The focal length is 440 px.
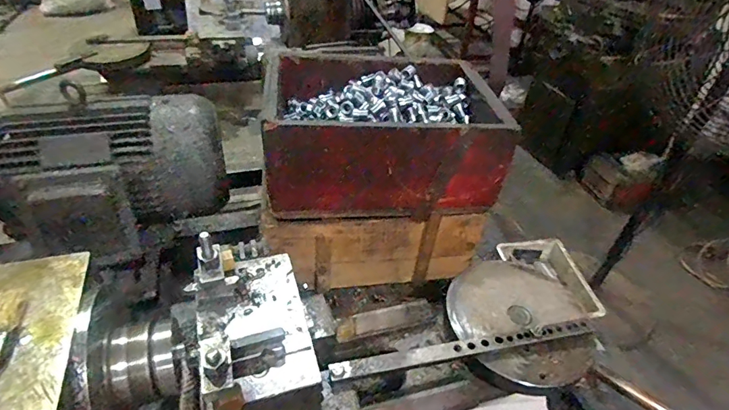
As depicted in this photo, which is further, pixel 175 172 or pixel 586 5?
pixel 586 5

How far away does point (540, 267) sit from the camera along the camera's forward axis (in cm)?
82.0

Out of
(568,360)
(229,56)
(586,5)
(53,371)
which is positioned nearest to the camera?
(53,371)

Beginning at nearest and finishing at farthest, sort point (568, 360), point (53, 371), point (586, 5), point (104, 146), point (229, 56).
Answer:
point (53, 371) → point (568, 360) → point (104, 146) → point (229, 56) → point (586, 5)

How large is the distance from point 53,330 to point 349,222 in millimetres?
403

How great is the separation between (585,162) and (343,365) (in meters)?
2.251

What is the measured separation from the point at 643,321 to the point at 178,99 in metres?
1.822

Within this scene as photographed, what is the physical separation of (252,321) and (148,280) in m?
0.272

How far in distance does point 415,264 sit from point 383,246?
2.92 inches

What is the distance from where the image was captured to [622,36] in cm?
204.0

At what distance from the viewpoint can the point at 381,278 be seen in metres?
0.764

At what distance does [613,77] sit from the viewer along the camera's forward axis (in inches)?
88.70

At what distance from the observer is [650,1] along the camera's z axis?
1894 mm

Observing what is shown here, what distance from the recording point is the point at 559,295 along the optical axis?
2.008 feet

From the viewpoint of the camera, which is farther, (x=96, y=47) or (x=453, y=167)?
(x=96, y=47)

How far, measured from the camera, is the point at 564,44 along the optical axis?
2.145m

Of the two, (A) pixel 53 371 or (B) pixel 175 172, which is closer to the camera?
(A) pixel 53 371

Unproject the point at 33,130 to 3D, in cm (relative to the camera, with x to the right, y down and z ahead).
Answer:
(-44.0, -9.9, 58.3)

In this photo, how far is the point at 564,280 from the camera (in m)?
0.794

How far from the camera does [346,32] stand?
1.247 meters

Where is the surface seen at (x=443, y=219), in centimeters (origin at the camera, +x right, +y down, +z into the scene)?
(12.5, 2.3, 69.3)

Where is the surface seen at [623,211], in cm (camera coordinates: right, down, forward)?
(133.4, 3.3, 226.1)

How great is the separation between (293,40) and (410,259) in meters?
0.798
